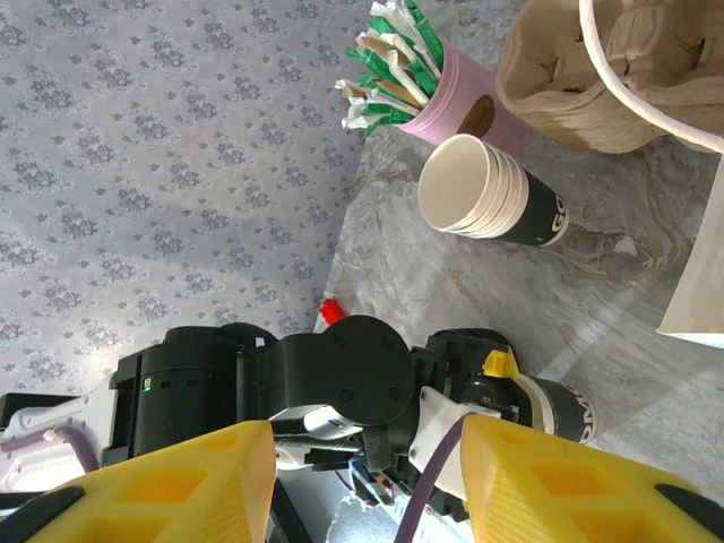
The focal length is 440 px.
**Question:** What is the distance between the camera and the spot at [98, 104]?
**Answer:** 643 mm

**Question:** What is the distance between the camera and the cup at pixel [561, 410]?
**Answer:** 369 mm

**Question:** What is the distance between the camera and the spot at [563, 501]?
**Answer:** 60 mm

